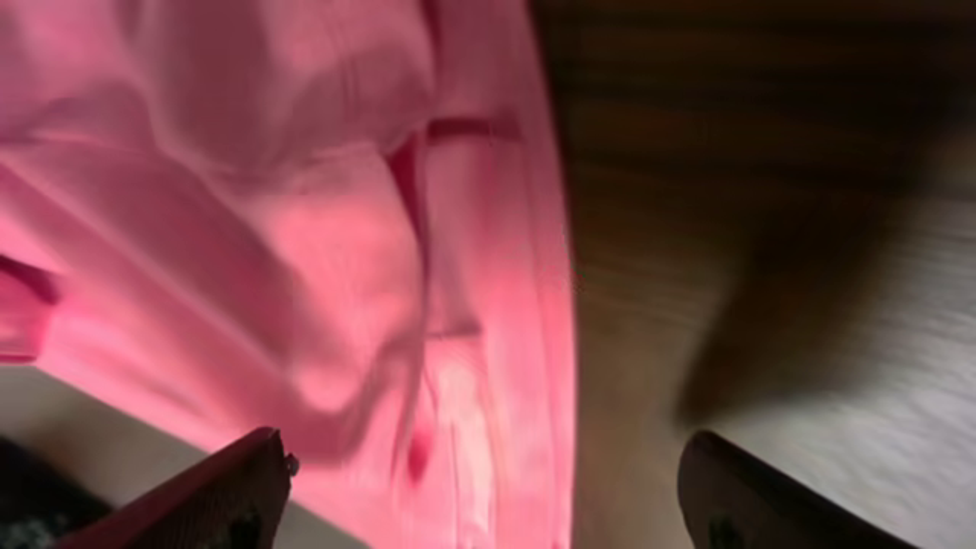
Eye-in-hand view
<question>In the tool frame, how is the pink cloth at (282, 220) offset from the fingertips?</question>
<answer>Left: 1.5 in; up: 1.6 in; forward: 0.7 in</answer>
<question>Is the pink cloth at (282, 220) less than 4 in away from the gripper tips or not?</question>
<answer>Yes</answer>
